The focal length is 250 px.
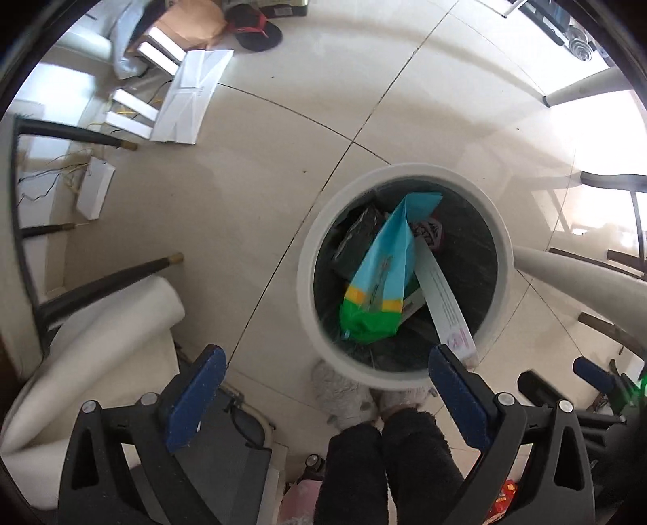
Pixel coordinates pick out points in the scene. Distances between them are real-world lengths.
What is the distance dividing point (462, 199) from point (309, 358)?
19.86 inches

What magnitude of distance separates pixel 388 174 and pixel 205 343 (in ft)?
1.982

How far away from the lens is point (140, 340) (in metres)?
0.342

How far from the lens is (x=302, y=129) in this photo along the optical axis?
1.589 ft

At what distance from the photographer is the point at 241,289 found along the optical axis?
0.565 m

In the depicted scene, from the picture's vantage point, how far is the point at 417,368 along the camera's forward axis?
11.44 inches

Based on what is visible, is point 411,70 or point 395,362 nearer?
point 395,362

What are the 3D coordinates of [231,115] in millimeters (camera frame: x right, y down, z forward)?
(-230, -375, 467)

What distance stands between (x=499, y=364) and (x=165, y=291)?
0.957 m

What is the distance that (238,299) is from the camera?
0.570 m

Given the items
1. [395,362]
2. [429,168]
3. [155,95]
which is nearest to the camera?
[429,168]

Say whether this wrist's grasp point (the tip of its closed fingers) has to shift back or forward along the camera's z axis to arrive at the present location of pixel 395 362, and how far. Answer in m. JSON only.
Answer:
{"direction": "forward", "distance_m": 0.178}

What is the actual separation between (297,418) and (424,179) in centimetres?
70.7

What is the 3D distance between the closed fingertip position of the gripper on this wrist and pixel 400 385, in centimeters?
20.0

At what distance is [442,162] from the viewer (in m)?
0.507

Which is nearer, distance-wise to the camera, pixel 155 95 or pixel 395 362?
pixel 395 362

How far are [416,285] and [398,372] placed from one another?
0.131 metres

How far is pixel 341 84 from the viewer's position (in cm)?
45.9

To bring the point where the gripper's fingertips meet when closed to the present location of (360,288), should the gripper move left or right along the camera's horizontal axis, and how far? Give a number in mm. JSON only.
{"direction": "right", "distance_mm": 39}

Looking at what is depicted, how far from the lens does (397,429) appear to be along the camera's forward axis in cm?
47.7

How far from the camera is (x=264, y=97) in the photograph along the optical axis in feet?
1.514

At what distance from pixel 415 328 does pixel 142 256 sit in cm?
67.2

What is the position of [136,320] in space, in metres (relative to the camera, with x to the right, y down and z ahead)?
(-0.334, 0.080, 0.333)

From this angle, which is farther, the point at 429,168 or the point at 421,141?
the point at 421,141

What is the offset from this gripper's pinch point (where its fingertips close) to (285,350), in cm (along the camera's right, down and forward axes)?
(-10.9, 15.8, 47.3)

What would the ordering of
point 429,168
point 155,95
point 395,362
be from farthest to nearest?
point 155,95 → point 395,362 → point 429,168

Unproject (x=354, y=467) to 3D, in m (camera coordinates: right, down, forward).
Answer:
(0.052, 0.397, 0.395)
